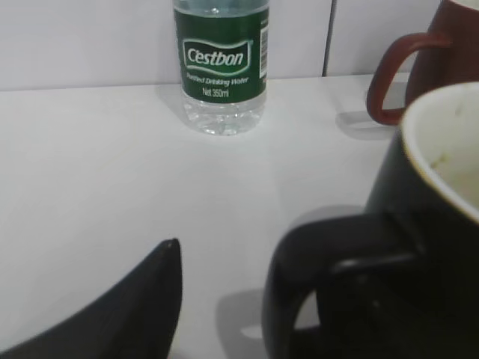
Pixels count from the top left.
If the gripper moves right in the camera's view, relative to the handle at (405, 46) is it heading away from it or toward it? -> toward it
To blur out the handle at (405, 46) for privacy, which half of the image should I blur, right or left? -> right
